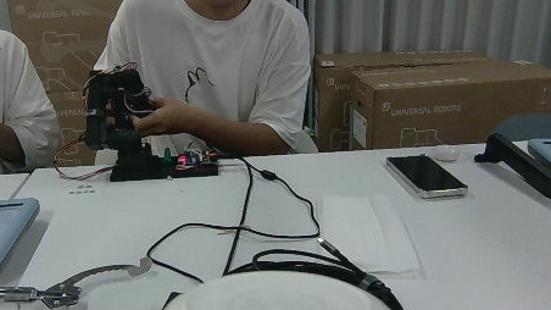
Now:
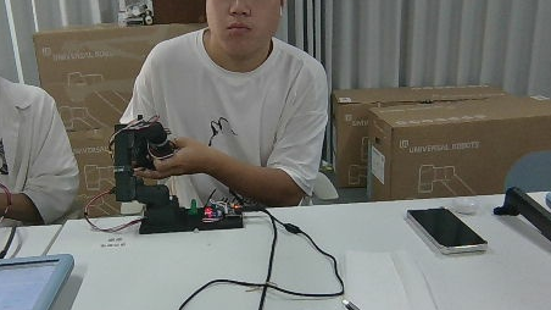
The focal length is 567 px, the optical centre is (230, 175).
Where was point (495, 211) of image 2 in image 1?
[476, 159]
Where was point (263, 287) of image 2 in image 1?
[237, 230]
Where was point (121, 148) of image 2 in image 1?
[94, 91]
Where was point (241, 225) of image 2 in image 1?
[216, 172]
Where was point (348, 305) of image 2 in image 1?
[323, 243]
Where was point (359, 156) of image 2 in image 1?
[341, 121]
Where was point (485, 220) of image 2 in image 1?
[466, 166]
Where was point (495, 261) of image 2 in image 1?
[475, 205]
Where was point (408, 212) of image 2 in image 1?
[388, 160]
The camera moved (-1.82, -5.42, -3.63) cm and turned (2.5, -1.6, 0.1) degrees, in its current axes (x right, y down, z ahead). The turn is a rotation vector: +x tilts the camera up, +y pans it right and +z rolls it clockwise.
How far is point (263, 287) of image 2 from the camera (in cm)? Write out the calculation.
Same point in image 1: (237, 230)
Lens distortion: small
Corrected for the turn = (237, 230) rotated by (-2.5, 1.6, -0.1) degrees = (253, 255)
Shift in y = 255 - 287 = -32 px
Pixels from centre = 255 - 175 = 80 px
Depth = (focal length * move down - pixels from centre * move ahead) / shift = (567 * (-5.42) - 80 * (-3.63)) / (-32) = (-3073.14 - (-290.4)) / (-32) = -2782.74 / (-32) = 87.0 cm
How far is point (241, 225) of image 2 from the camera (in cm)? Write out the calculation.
Same point in image 1: (216, 172)
Lens distortion: small
Corrected for the turn = (216, 172) rotated by (-2.5, 1.6, -0.1) degrees = (232, 197)
Shift in y = 197 - 225 = -28 px
Pixels from centre = 197 - 175 = 22 px
Depth = (focal length * move down - pixels from centre * move ahead) / shift = (567 * (-5.42) - 22 * (-3.63)) / (-28) = (-3073.14 - (-79.86)) / (-28) = -2993.28 / (-28) = 106.9 cm
